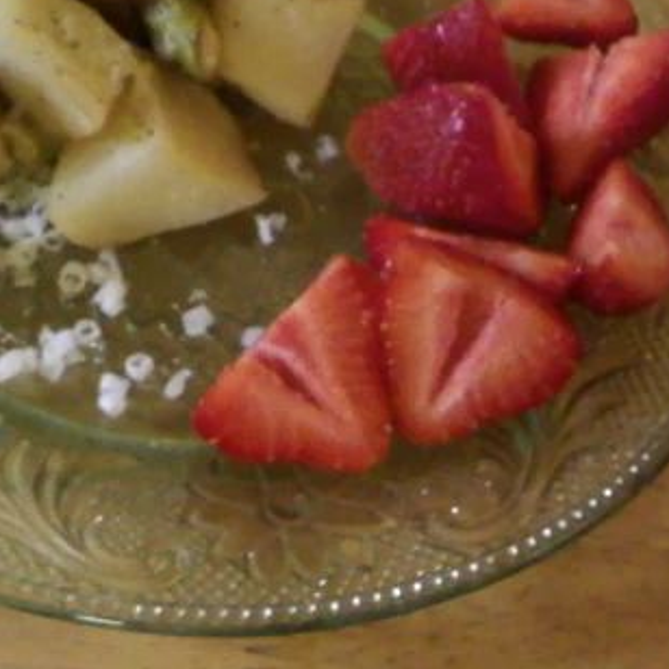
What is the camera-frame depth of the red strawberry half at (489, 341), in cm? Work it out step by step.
Edges: (429, 243), (429, 445)
Real size parallel to the image plane ≈ 3.2 cm
Size in pixels = 445 - 243 = 202 px
Focal length ≈ 2100 px
Depth = focal length * real size / size in pixels = 2100 * 3.2 / 202 = 33.3 cm
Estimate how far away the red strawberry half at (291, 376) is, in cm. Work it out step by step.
Edges: (342, 255), (342, 472)
Real size parallel to the image plane ≈ 3.4 cm
Size in pixels = 472 - 255 = 217 px
Depth = focal length * real size / size in pixels = 2100 * 3.4 / 217 = 32.9 cm
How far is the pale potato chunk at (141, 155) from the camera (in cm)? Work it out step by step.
Edges: (44, 207), (237, 125)
Real size parallel to the image plane ≈ 3.5 cm
Size in pixels = sqrt((237 - 44)^2 + (207 - 125)^2) = 210 px
Depth = focal length * real size / size in pixels = 2100 * 3.5 / 210 = 35.0 cm
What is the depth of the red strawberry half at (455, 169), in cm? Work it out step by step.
Edges: (347, 155), (536, 155)
Real size parallel to the image plane ≈ 3.2 cm
Size in pixels = 536 - 347 = 189 px
Depth = focal length * real size / size in pixels = 2100 * 3.2 / 189 = 35.6 cm
